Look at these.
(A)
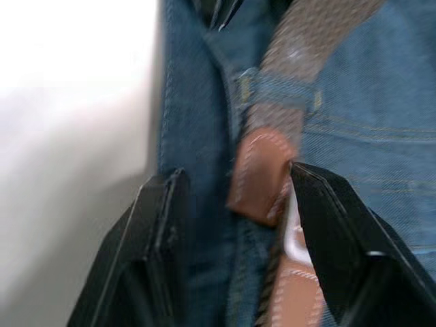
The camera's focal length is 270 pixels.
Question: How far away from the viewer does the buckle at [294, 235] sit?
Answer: Roughly 9.9 cm

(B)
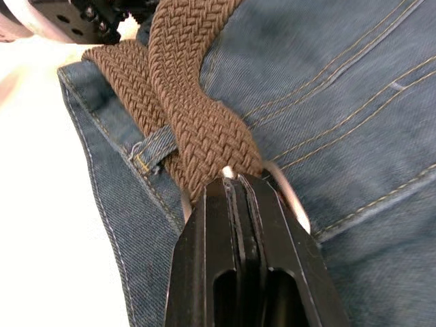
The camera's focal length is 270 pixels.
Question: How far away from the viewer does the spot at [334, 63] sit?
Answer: Roughly 13.2 cm

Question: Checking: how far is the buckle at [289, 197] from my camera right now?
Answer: Roughly 8.8 cm

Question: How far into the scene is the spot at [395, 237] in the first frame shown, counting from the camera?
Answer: Roughly 6.2 cm

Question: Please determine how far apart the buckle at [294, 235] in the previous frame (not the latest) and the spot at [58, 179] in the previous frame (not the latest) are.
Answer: Roughly 9.4 cm

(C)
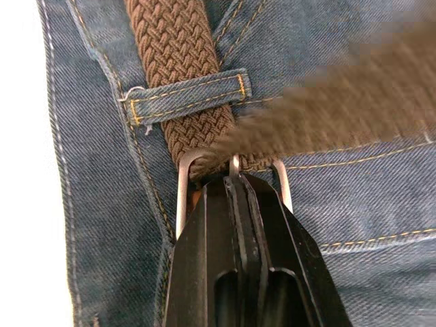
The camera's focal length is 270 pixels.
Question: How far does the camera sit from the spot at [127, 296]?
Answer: Roughly 8.6 cm

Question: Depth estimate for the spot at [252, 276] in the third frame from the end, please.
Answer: Roughly 10.2 cm

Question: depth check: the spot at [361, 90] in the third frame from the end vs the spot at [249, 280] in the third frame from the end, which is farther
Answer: The spot at [361, 90] in the third frame from the end

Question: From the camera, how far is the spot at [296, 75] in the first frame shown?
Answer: Roughly 12.4 cm

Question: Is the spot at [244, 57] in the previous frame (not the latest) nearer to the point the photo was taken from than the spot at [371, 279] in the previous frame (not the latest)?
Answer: No

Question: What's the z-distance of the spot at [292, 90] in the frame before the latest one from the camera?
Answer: Roughly 13.1 cm

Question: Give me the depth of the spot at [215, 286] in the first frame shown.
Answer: Roughly 10.2 cm

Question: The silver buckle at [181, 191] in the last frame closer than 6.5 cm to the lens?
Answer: No

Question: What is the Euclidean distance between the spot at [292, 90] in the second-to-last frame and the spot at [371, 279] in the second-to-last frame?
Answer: Roughly 8.7 cm

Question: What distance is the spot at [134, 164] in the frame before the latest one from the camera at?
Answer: Roughly 11.7 cm

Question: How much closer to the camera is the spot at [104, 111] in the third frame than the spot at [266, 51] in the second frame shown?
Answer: 3.6 cm

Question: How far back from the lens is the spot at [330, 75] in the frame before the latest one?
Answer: Roughly 12.9 cm

